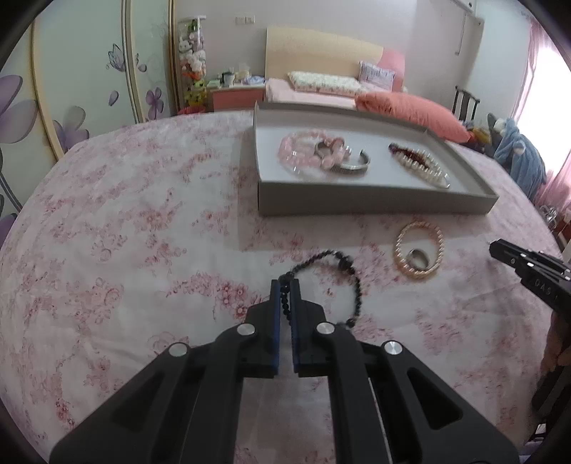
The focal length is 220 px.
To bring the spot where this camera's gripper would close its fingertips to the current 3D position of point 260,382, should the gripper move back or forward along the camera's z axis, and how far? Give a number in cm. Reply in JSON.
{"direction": "back", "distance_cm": 3.1}

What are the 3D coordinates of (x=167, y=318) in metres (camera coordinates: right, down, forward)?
(-0.074, 0.054, 0.116)

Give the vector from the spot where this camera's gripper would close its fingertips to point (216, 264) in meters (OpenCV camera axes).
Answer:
(-0.047, -0.013, 0.016)

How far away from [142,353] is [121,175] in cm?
21.6

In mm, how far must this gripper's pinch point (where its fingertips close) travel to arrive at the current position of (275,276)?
16

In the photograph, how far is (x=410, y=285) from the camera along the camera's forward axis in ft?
0.476

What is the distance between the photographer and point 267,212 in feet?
0.570

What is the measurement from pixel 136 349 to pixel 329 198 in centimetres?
17.7

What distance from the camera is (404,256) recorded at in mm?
163

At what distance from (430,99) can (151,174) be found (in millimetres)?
3186

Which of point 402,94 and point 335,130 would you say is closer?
point 335,130

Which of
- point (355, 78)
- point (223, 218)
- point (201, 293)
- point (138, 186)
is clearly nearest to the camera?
point (201, 293)

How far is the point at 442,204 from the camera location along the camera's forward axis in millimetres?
189

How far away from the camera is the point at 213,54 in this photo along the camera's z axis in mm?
1485

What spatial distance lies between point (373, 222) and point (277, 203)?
0.288ft

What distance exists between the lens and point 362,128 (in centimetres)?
32.0

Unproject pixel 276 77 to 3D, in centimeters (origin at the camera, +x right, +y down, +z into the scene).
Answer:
(-8.0, -149.0, 172.4)

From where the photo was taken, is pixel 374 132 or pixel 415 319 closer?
pixel 415 319

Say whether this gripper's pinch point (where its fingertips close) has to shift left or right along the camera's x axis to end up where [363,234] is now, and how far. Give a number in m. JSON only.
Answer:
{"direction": "right", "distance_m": 0.065}

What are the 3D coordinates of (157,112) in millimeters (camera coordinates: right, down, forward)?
(-1034, -971, 1360)

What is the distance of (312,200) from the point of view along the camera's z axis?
0.169 meters

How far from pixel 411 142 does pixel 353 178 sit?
21.5 centimetres

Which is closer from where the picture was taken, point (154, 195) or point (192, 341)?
point (192, 341)

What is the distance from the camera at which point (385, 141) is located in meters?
0.308

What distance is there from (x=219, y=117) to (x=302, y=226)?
0.882 feet

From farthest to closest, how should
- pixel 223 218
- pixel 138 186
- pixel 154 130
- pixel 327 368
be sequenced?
pixel 154 130
pixel 138 186
pixel 223 218
pixel 327 368

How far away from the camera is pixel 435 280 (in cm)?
14.9
